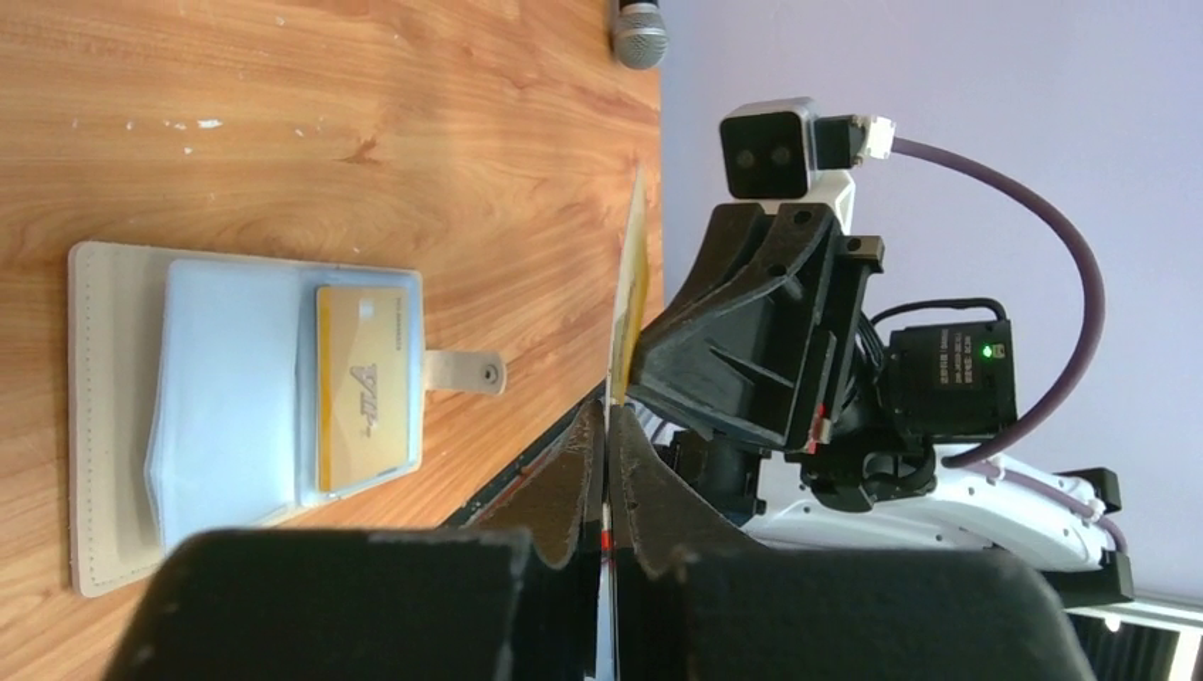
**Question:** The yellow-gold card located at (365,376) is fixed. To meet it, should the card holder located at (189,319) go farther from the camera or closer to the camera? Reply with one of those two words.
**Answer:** farther

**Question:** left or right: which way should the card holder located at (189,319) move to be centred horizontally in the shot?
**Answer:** right

